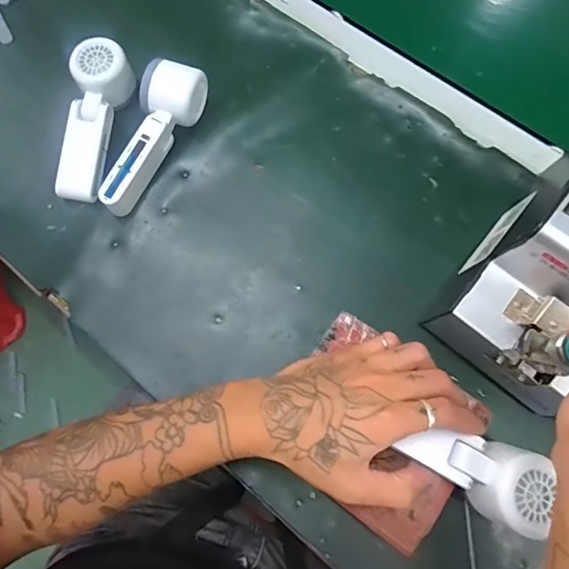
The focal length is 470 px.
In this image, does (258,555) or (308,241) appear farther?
(258,555)

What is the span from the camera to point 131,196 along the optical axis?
17.41 inches

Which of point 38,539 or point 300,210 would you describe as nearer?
point 38,539

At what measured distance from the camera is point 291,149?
1.606 feet

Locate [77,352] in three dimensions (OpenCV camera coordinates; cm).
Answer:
(-52.1, 17.0, 114.1)

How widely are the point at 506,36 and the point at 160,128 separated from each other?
2.524ft

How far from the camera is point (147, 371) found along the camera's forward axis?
426 millimetres

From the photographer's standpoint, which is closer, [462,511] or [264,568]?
[462,511]

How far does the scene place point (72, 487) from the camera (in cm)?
34.1

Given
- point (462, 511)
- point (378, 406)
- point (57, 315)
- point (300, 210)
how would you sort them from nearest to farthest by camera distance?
point (378, 406) → point (462, 511) → point (300, 210) → point (57, 315)

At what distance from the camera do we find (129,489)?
349 mm

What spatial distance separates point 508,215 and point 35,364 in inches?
45.12

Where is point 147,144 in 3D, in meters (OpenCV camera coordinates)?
(-0.133, -0.136, 0.434)

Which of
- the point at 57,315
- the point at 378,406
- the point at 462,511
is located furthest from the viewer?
the point at 57,315

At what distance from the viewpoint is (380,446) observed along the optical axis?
330mm

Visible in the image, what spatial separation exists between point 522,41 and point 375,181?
0.63 metres

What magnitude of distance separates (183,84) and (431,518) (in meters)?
0.44

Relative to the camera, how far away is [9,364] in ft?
3.83

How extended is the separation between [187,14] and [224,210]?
0.818ft

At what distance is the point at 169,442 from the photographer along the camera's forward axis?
34.6 cm

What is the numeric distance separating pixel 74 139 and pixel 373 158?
1.015 ft

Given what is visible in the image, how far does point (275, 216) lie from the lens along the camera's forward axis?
1.558 feet

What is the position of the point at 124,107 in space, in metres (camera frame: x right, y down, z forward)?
(-0.172, -0.192, 0.480)
